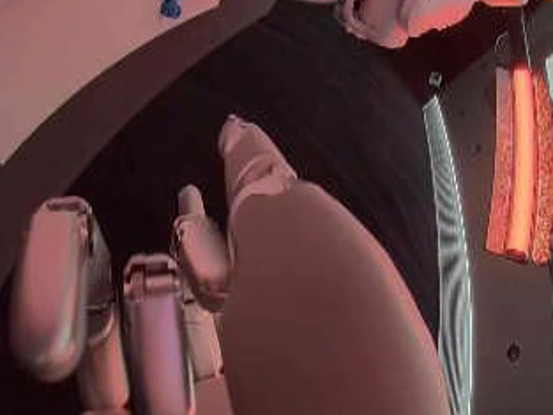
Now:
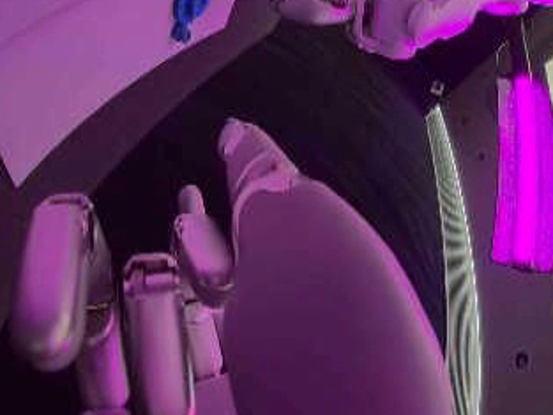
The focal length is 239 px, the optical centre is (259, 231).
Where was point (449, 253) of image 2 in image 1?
[443, 243]
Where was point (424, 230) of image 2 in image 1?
[419, 220]
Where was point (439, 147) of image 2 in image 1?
[435, 139]
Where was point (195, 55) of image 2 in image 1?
[186, 33]
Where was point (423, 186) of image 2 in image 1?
[418, 176]
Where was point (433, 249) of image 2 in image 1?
[428, 239]
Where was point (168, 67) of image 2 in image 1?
[158, 46]
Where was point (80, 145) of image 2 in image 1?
[66, 123]
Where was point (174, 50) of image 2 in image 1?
[163, 26]
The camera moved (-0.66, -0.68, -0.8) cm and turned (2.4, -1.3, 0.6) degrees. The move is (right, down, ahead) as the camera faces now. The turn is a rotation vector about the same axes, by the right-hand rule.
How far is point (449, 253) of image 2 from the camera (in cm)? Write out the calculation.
Match in image 1: (443, 243)
Lens distortion: too large to triangulate
Estimated depth: about 137.3 cm
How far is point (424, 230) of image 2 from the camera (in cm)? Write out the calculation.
Match in image 1: (419, 220)
Lens distortion: too large to triangulate
Estimated depth: about 140.7 cm
